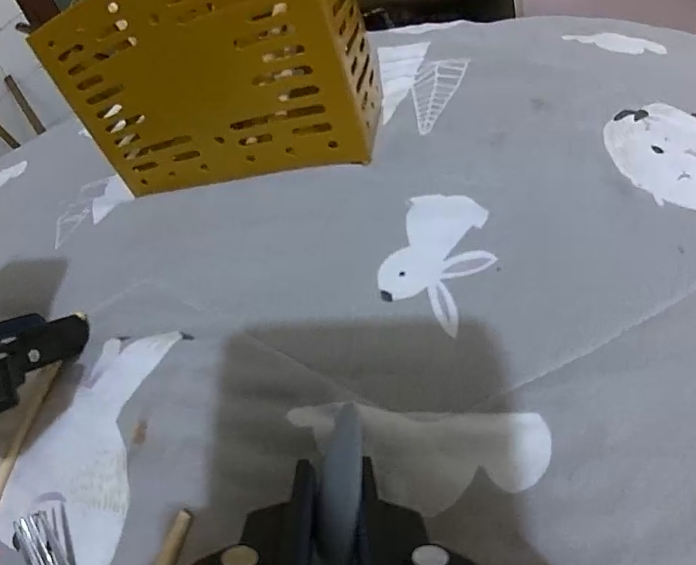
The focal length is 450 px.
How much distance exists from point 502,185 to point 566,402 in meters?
0.100

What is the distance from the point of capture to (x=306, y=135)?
0.214 metres

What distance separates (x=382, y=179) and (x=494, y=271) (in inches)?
2.91

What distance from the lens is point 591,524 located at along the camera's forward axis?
0.313ft

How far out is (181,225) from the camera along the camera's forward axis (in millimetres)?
223

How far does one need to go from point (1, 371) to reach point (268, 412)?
9.5cm

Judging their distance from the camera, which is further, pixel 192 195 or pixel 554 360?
pixel 192 195

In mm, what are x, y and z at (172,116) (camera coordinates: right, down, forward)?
(-88, -88, 211)

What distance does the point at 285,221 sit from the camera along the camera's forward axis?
0.202 metres

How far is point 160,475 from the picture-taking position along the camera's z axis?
13.5 centimetres

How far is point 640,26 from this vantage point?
270 millimetres

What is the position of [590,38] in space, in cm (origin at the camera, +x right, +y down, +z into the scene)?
(17.3, -18.3, 25.9)

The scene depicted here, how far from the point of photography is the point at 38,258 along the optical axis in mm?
255

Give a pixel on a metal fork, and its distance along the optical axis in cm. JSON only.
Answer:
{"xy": [48, 551], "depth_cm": 12.2}

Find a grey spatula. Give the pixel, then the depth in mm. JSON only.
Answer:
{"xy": [346, 481], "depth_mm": 99}

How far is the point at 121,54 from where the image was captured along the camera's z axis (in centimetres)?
18.1

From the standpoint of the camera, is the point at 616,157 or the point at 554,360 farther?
the point at 616,157

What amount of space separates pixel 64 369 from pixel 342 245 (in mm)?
141

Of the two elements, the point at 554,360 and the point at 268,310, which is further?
the point at 268,310
